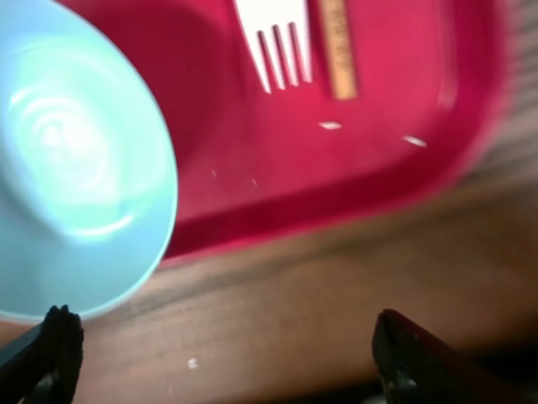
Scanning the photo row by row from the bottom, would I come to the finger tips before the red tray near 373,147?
Yes.
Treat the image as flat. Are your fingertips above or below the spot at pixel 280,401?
The fingertips appear above the spot at pixel 280,401 in the image.
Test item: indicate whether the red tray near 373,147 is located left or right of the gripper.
The red tray near 373,147? right.
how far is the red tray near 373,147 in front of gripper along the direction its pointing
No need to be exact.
Approx. 0.08 meters.
